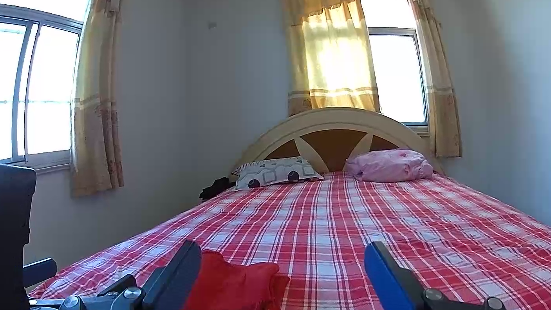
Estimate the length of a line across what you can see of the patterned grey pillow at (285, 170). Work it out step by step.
Actual span ≈ 51.9 cm
Opposite edges: (238, 176), (311, 167)
Span in pixels = √((311 − 238)² + (176 − 167)²) = 74 px
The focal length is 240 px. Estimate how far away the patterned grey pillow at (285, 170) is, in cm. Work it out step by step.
Distance = focal length × actual span ÷ span in pixels = 240 × 51.9 ÷ 74 = 168.3 cm
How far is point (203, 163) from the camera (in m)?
2.285
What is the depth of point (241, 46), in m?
2.073
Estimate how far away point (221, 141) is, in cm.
222.6
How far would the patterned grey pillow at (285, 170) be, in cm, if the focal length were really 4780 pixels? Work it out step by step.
Distance = focal length × actual span ÷ span in pixels = 4780 × 51.9 ÷ 74 = 3352.5 cm
